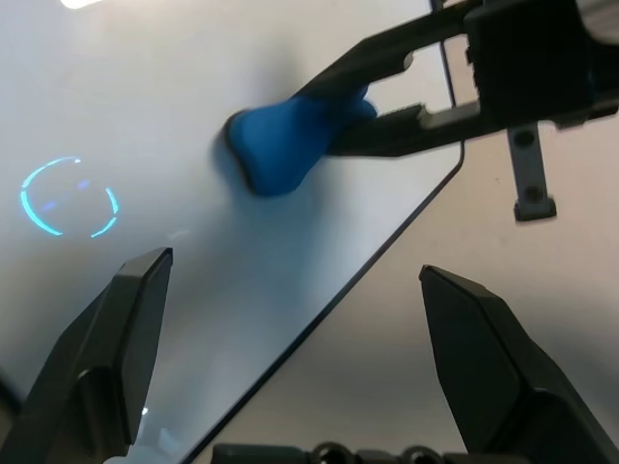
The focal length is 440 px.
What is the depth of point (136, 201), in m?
0.166
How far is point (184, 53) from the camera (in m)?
0.177
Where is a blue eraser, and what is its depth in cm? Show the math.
Pixel: (278, 141)
Endpoints: (293, 98), (312, 167)
Span in the image = sqrt((312 - 293)^2 + (167 - 98)^2) = 72 px
Physical span ≈ 3.2 cm
Distance = focal length * physical span / span in the image = 440 * 3.2 / 72 = 19.6 cm
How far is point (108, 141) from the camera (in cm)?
15.6
